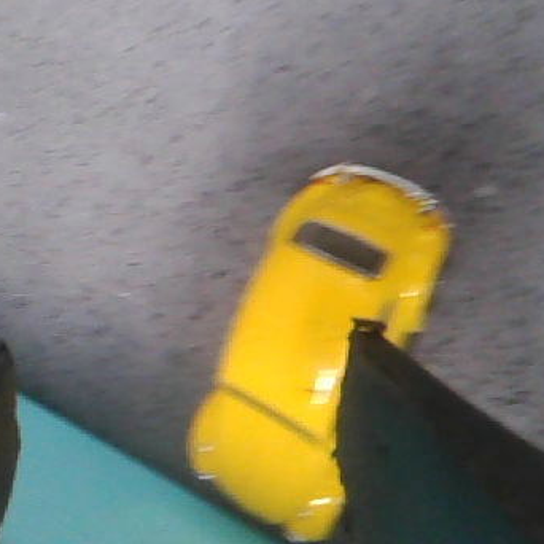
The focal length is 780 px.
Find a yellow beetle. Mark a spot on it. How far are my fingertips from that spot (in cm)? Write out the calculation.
Where the fingertips would meet: pixel (167, 430), depth ~ 11.6 cm
Yellow beetle: pixel (357, 247), depth ~ 20.7 cm
Forward = object depth - fingertip depth = 20.7 - 11.6 = 9.1 cm
Right of the fingertips ~ 5.0 cm
Down from the fingertips ~ -2.2 cm
Total distance = sqrt(forward**2 + right**2 + down**2) = sqrt(9.1**2 + 5.0**2 + (-2.2)**2) = 10.6 cm
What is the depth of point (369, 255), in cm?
20.4
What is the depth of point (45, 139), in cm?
29.4
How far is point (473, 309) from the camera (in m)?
0.217
